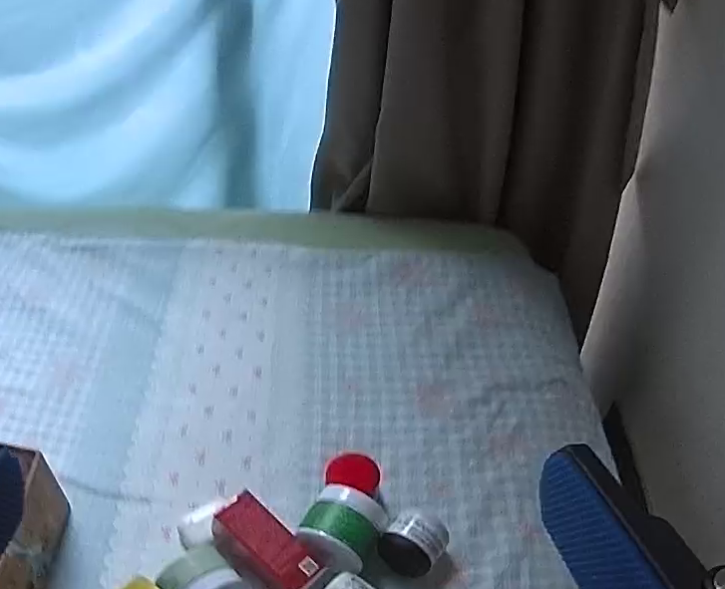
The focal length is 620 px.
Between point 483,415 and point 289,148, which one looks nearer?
point 483,415

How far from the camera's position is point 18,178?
1.123 m

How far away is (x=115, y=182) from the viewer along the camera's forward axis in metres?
1.142

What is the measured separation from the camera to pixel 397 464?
614mm

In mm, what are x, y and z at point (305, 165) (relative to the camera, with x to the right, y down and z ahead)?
(-106, -245, 1143)

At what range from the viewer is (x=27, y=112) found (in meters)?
1.029

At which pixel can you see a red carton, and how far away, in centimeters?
(267, 542), 49.5 centimeters

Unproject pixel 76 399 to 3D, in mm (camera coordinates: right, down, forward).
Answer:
(-328, 124, 644)

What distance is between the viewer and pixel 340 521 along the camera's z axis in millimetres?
498

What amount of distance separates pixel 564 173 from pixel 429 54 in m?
0.304

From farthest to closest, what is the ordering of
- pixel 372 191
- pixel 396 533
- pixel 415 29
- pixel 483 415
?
pixel 372 191 > pixel 415 29 > pixel 483 415 > pixel 396 533

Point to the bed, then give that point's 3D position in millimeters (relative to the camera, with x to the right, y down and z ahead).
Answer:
(377, 355), at (18, 72, 726)

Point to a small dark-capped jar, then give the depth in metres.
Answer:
[415, 542], 0.499 metres

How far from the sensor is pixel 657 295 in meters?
0.798

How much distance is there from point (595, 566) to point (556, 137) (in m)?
0.880

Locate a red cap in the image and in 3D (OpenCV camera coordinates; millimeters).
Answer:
(352,473), at (-7, 170, 561)

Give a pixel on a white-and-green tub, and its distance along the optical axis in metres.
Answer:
(201, 577), 0.448 metres

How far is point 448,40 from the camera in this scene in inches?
30.29

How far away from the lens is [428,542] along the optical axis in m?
0.501

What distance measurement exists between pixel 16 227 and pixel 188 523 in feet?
2.033

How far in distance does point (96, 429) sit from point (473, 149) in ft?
2.171

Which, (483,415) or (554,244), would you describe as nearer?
(483,415)

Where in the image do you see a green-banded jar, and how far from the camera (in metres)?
(339,523), 0.496 metres
